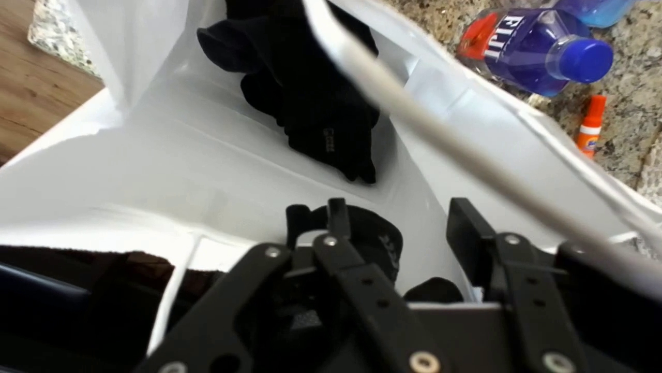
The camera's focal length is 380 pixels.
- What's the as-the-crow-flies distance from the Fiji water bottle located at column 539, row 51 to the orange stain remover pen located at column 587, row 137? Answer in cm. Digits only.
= 10.5
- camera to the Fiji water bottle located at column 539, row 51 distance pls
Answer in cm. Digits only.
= 30.9
